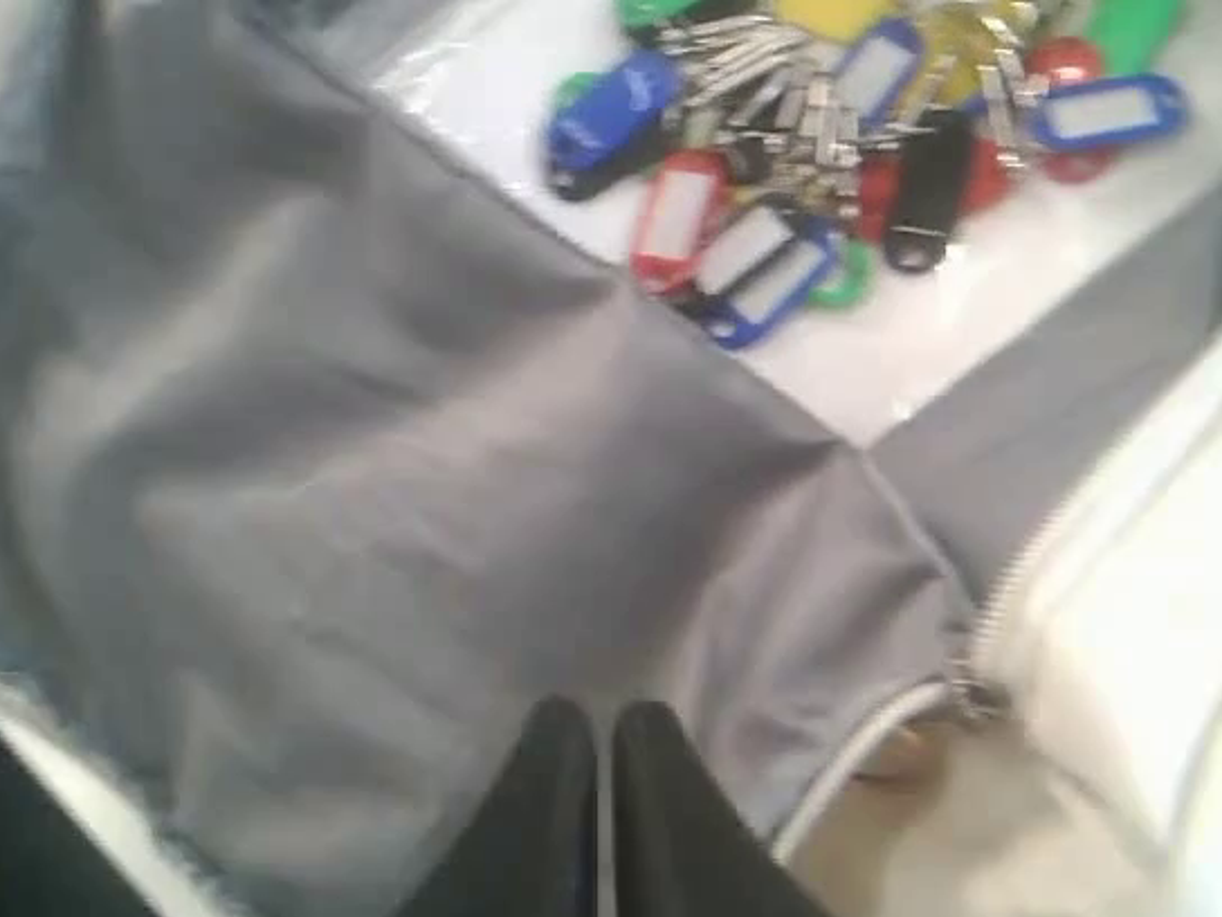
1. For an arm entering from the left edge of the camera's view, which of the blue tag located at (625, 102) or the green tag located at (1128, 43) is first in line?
the blue tag
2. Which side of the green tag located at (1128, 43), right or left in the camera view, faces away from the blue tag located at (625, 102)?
right
